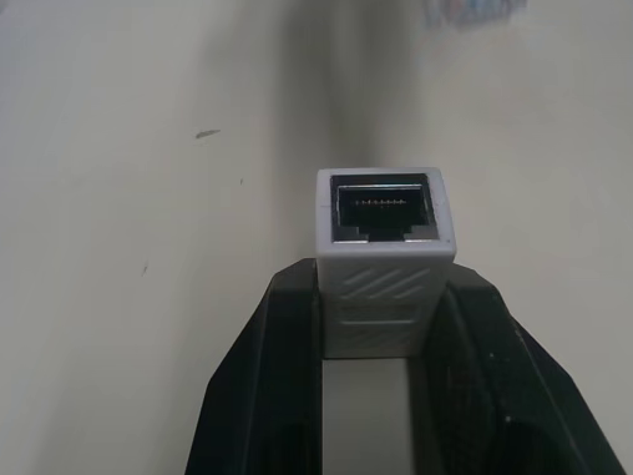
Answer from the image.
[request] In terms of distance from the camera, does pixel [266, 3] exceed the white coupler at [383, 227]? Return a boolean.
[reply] true
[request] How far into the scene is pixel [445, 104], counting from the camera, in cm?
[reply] roughly 14.0 cm
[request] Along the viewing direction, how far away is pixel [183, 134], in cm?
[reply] roughly 14.0 cm
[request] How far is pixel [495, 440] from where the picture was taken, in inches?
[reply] roughly 2.4 in
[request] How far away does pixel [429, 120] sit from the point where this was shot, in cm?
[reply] roughly 13.7 cm
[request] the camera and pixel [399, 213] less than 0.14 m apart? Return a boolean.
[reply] true
